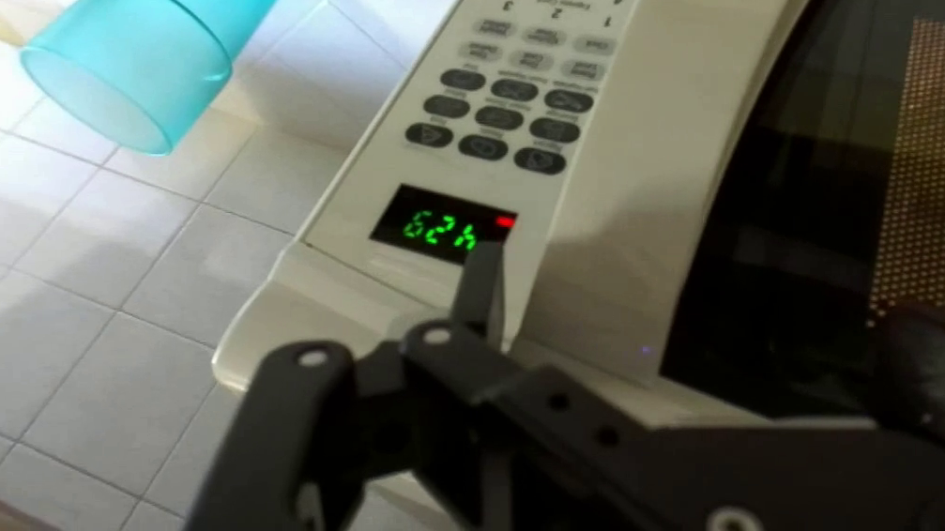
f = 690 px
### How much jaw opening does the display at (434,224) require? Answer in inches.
0.7 in.

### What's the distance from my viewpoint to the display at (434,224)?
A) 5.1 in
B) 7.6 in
B) 7.6 in

